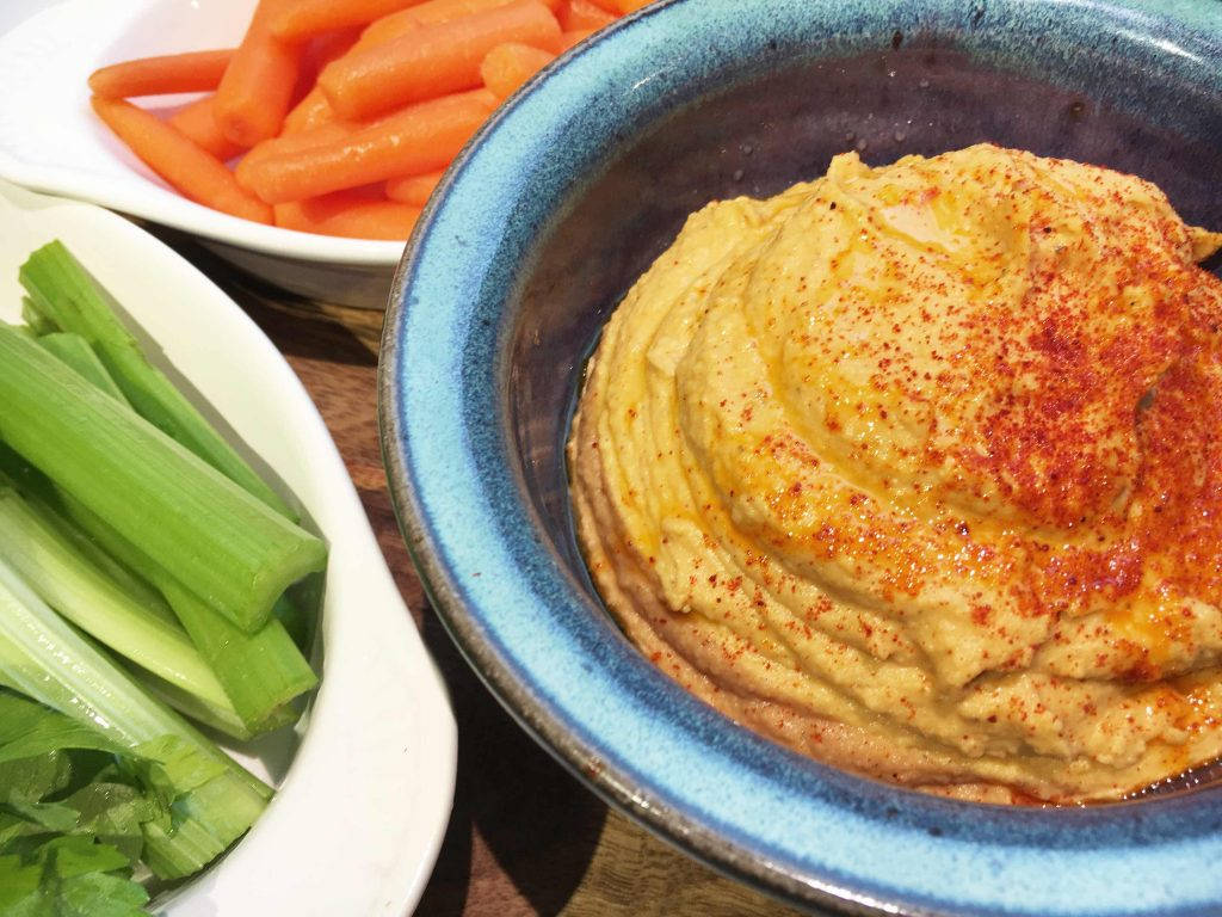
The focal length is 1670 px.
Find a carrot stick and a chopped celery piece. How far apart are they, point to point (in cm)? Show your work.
Carrot stick: pixel (375, 151), depth ≈ 40.3 cm
Chopped celery piece: pixel (130, 362), depth ≈ 34.2 cm
Offset in the image plane ≈ 6.9 cm
Depth offset = 40.3 - 34.2 = 6.1 cm
Distance = √(offset in the image plane² + depth offset²) = √(6.9² + 6.1²) = 9.2 cm
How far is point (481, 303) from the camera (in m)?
0.298
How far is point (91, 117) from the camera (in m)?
0.409
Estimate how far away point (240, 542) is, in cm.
30.6
